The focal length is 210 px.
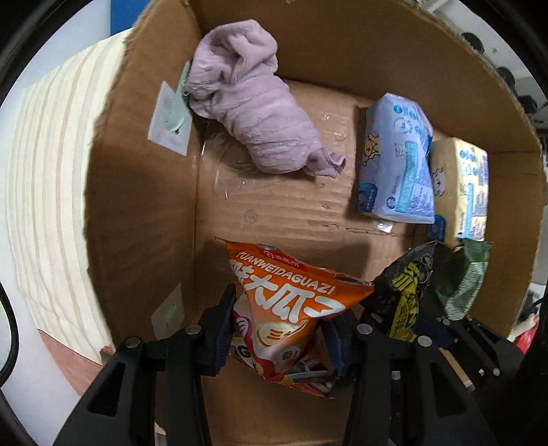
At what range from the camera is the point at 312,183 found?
142mm

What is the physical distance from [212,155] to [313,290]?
109 millimetres

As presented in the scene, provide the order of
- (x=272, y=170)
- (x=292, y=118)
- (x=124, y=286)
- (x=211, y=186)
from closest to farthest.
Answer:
(x=124, y=286)
(x=292, y=118)
(x=272, y=170)
(x=211, y=186)

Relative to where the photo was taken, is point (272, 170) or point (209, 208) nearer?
point (272, 170)

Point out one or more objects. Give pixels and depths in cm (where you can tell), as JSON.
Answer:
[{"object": "striped tabletop", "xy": [44, 171]}, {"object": "lilac rolled cloth", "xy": [252, 102], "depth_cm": 8.3}, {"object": "open cardboard box", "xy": [143, 171], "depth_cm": 7.8}, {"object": "cream tissue pack", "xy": [458, 192]}, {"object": "orange snack bag", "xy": [291, 308], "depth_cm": 7.8}, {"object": "blue tissue pack", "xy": [394, 161], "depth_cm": 11.1}]

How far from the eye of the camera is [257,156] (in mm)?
105

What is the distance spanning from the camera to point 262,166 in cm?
11.3

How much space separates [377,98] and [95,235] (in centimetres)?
19.7

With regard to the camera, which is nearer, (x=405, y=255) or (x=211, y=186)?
(x=405, y=255)

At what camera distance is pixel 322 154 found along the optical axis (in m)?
0.107

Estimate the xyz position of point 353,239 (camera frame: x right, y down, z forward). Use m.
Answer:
(0.060, 0.005, 0.154)

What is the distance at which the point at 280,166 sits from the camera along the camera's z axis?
11.1cm

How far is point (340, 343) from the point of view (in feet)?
0.225

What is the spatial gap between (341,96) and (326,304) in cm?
14.4

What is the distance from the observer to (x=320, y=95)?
12.8 cm

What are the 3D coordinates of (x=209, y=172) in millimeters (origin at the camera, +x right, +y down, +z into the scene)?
(-45, -41, 135)

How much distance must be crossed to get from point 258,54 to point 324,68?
67mm

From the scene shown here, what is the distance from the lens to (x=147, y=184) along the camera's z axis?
8.3 cm
